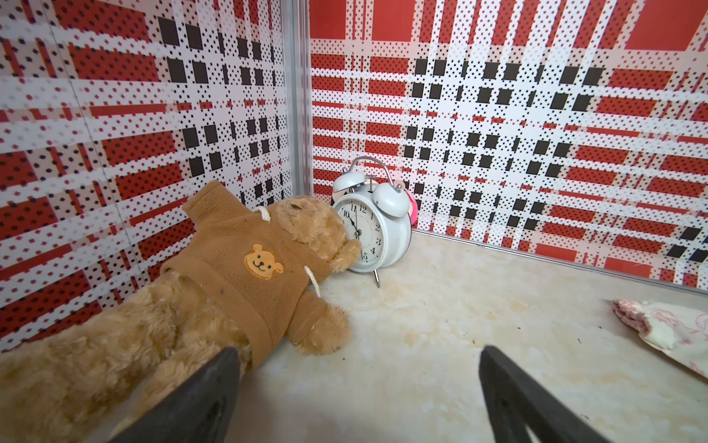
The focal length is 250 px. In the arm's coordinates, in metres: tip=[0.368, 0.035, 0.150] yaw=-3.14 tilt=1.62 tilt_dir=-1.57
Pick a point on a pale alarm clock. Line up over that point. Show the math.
Pale alarm clock: at (372, 209)
Spot straight below the gripper: below the image
Offset right in the image: about 0.020 m
Offset up in the image: about 0.217 m
Image right, in the arm's axes = (cos(yaw), sin(yaw)) = (cos(-3.14), sin(-3.14)) = (-1.000, -0.002)
Image up, in the arm's axes = (-sin(yaw), cos(yaw)) = (0.002, -1.000)
Move = offset right * image right + offset up * image up = 0.020 * (-1.000, -0.002) + 0.217 * (0.002, -1.000) = (-0.020, -0.217) m
Goal = tip + move = (0.368, 0.035) + (-0.020, -0.217) = (0.348, -0.182) m
Distance to move = sqrt((-0.020)^2 + (-0.217)^2) = 0.218 m
Lined up already (within 0.02 m)? 0.218 >= 0.02, so no
